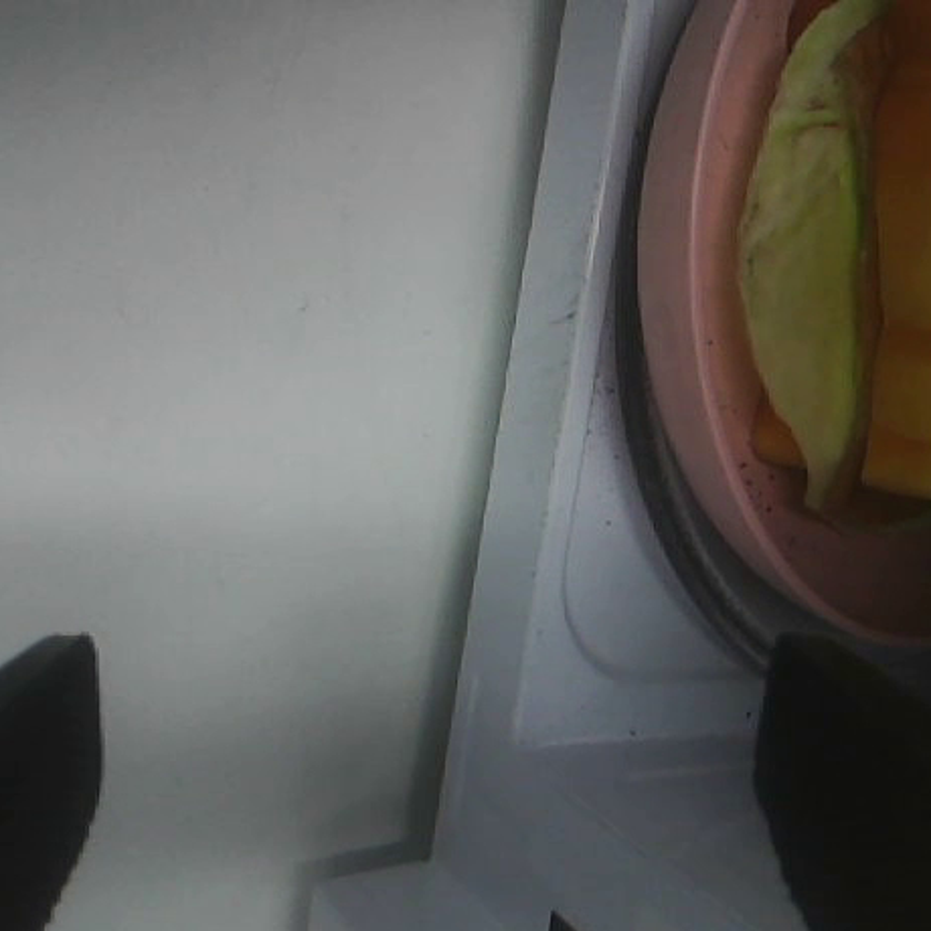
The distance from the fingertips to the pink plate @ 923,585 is 0.21 meters.
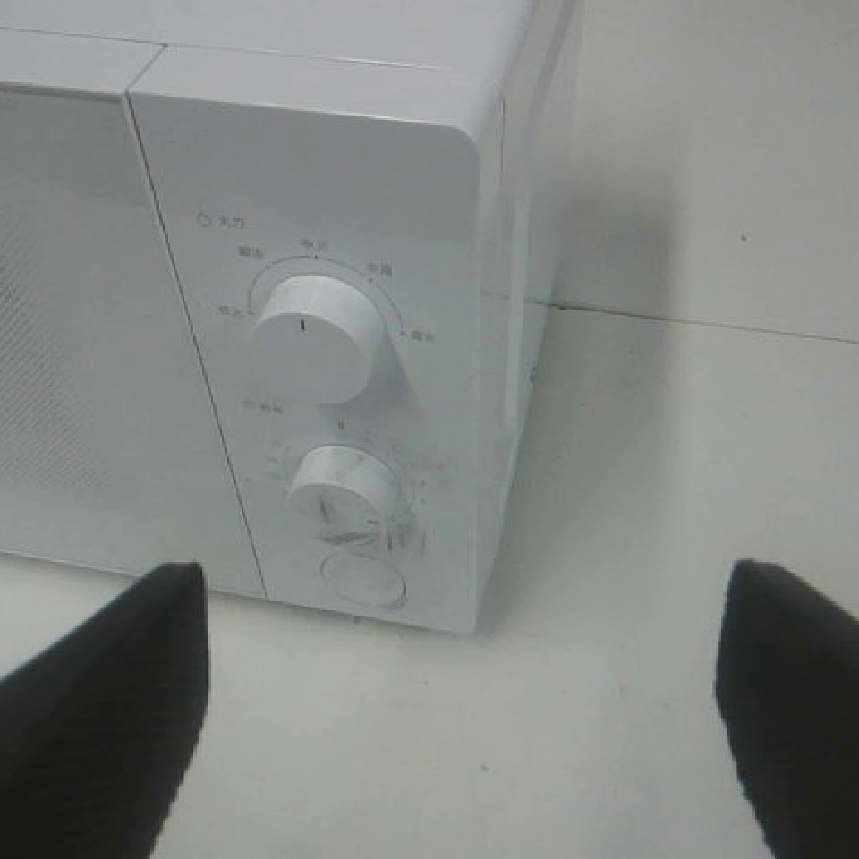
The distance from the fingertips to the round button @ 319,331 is 0.15 meters.
